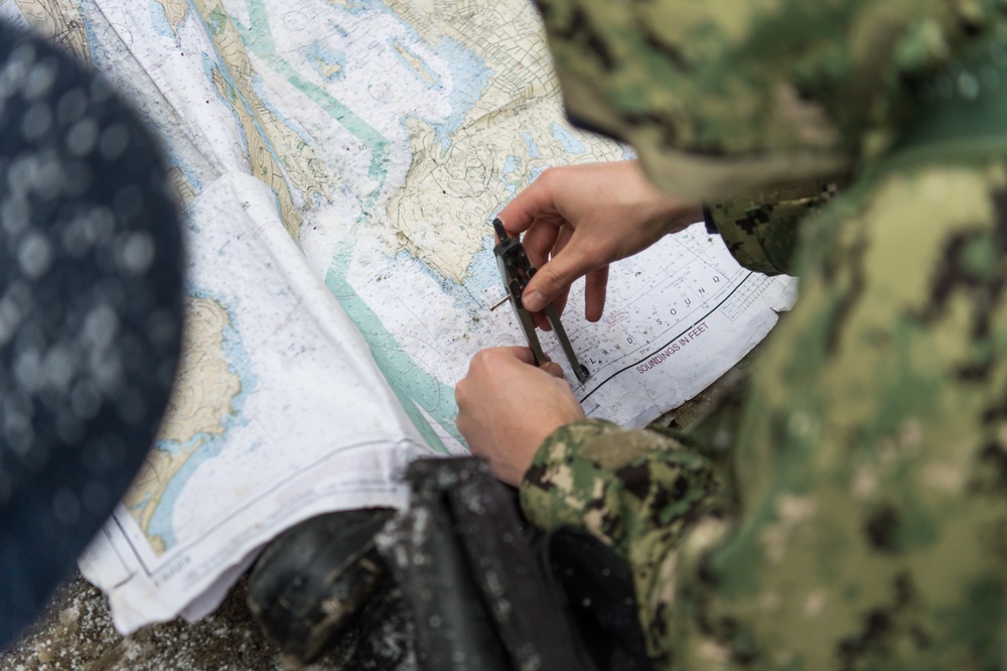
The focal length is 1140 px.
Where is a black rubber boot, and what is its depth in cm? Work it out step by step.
Position in the image: (318, 580)
Endpoints: (270, 639), (379, 508)
Size in pixels = √((379 - 270)² + (639 - 508)²) = 170 px
Real size ≈ 15.0 cm
Distance = focal length · real size / size in pixels = 1140 · 15.0 / 170 = 100.6 cm
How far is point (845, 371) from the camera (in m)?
0.723
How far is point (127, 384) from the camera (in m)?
0.916
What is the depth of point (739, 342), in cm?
138.8
